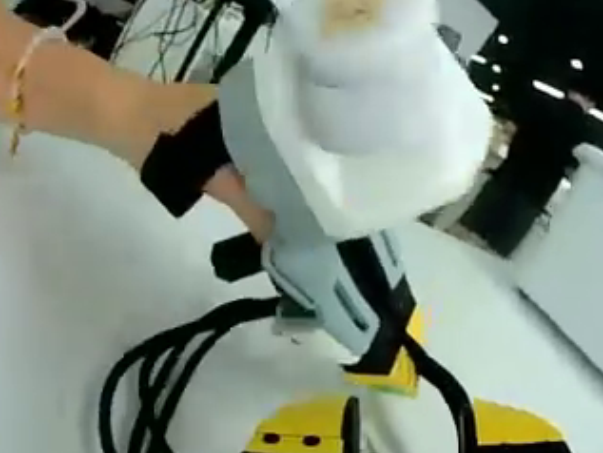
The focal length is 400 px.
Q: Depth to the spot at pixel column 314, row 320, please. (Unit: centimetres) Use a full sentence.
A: The spot at pixel column 314, row 320 has a depth from the camera of 15.0 centimetres.
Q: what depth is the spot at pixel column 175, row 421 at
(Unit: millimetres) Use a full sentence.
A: Relative to the camera, the spot at pixel column 175, row 421 sits at a depth of 145 millimetres.
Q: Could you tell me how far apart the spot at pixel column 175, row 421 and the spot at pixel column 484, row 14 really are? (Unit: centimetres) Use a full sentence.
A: Measured point to point, the spot at pixel column 175, row 421 and the spot at pixel column 484, row 14 are 539.1 centimetres apart.
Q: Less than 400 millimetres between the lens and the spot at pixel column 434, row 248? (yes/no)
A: no
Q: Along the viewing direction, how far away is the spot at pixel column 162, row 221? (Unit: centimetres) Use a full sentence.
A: The depth of the spot at pixel column 162, row 221 is 25.7 centimetres.
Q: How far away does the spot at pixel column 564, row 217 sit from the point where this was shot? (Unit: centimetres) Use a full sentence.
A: From where the picture was taken, the spot at pixel column 564, row 217 is about 54.7 centimetres away.
